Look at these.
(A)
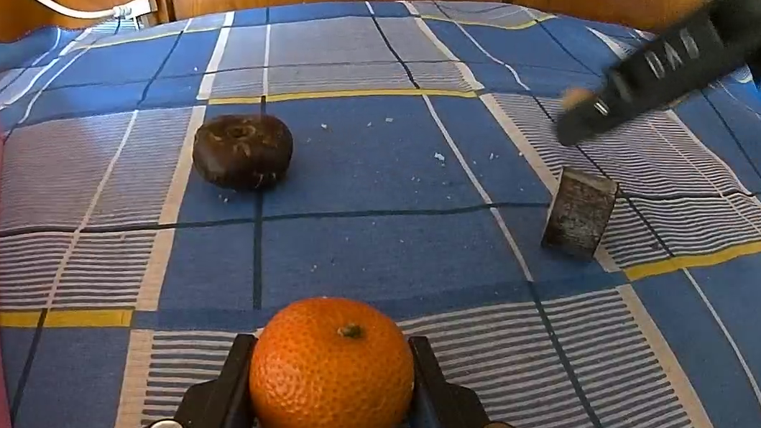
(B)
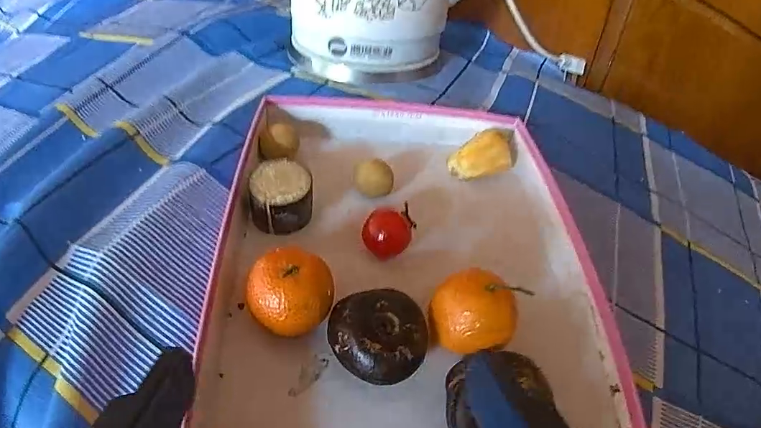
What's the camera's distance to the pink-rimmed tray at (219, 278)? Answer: ~0.196 m
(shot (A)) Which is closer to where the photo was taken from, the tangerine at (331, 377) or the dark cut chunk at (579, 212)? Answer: The tangerine
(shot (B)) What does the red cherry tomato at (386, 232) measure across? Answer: ~0.029 m
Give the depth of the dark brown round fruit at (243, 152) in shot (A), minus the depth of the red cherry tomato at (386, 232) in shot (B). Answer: -0.050 m
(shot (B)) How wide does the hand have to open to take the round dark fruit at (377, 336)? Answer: ~0.043 m
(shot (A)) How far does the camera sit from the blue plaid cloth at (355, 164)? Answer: ~0.202 m
